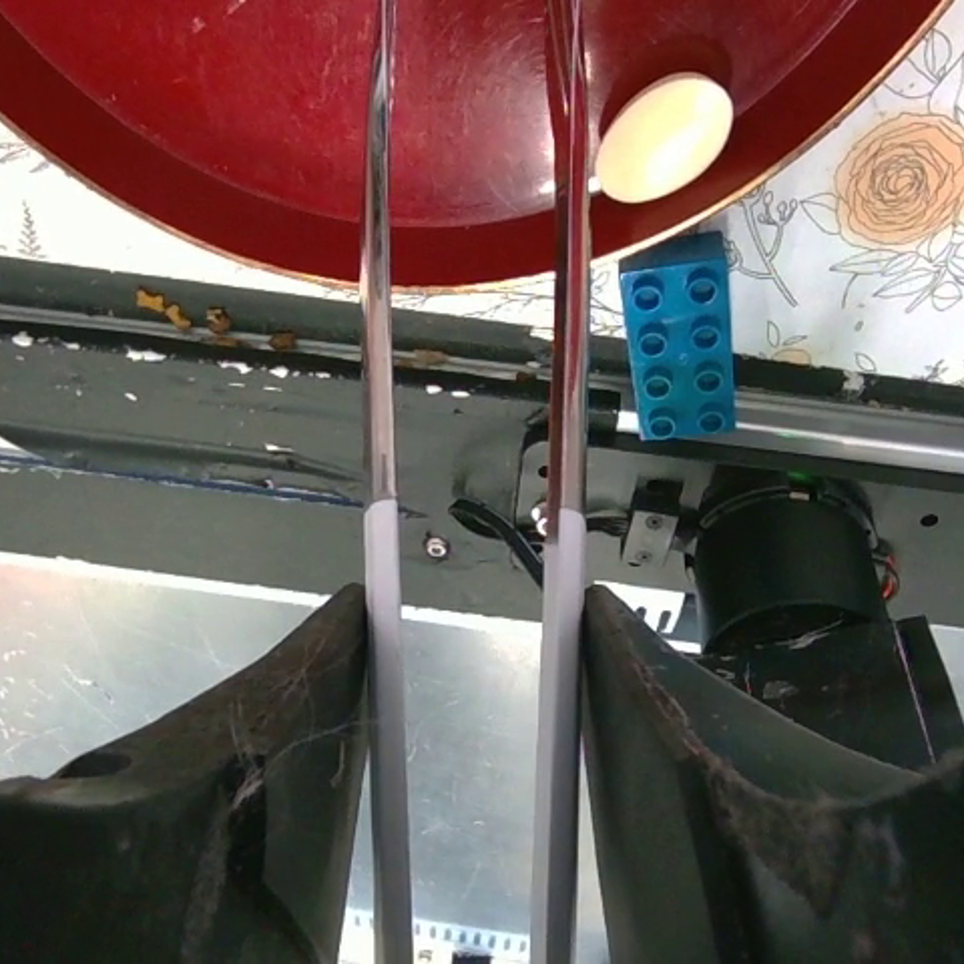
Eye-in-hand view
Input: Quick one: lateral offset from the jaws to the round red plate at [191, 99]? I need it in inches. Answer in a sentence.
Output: Relative to the jaws, the side-to-side position of the round red plate at [191, 99] is 3.3 inches to the left.
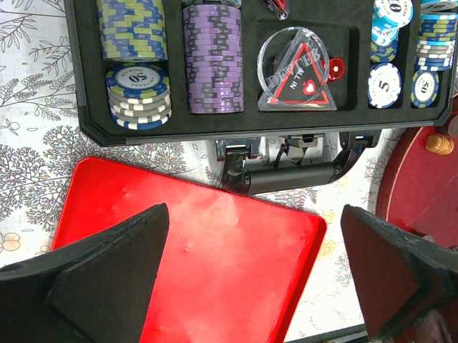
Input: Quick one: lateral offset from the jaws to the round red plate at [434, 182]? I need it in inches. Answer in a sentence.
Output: Relative to the jaws, the side-to-side position of the round red plate at [434, 182] is 8.9 inches to the right.
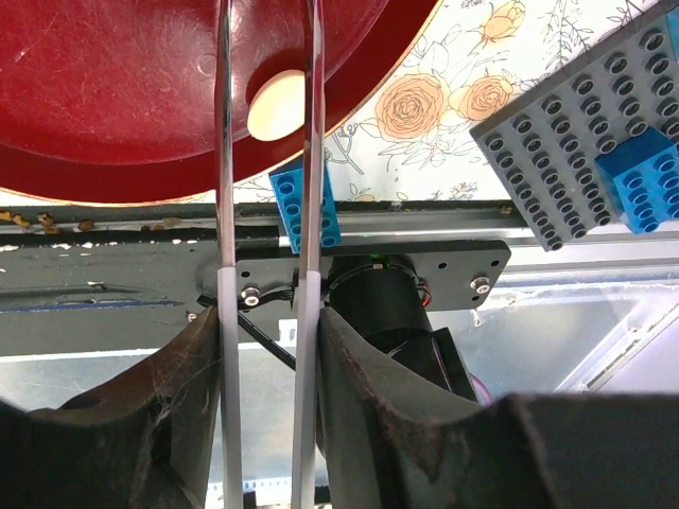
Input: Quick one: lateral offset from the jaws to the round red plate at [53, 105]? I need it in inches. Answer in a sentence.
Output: Relative to the jaws, the side-to-side position of the round red plate at [53, 105] is 4.2 inches to the left.
